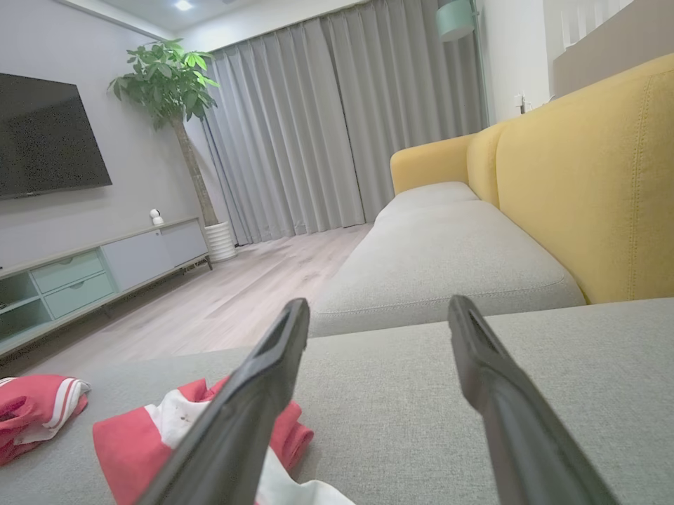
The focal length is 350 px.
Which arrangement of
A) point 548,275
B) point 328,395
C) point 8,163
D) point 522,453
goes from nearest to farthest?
point 522,453
point 328,395
point 548,275
point 8,163

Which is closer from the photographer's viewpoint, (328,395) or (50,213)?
(328,395)

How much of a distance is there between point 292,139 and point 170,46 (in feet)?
4.299

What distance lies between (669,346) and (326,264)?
7.323 feet

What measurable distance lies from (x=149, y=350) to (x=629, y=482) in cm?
187.1

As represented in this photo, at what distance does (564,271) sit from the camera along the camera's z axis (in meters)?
0.634

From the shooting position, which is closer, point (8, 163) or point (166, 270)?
point (8, 163)

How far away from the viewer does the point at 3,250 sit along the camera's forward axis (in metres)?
2.131

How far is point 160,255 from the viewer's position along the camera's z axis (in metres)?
2.748

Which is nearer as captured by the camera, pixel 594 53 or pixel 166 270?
pixel 594 53

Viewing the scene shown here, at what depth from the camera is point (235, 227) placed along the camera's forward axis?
14.449ft

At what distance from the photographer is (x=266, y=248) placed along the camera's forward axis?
374.3 centimetres

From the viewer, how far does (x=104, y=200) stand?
2834mm

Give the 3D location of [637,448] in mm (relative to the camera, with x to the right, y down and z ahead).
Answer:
(206, 135, 202)

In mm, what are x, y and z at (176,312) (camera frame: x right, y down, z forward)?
(-979, 373, 2208)

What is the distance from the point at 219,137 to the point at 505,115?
9.992 feet

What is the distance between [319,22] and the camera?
142.28 inches

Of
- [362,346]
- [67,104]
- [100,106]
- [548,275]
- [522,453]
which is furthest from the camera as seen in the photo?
[100,106]

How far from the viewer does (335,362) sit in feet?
1.374

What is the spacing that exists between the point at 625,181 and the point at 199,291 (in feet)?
8.453

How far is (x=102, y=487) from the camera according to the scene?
30.9cm

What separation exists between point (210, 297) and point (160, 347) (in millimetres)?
686

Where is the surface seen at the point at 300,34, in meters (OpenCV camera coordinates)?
(-0.354, -2.198, 3.691)
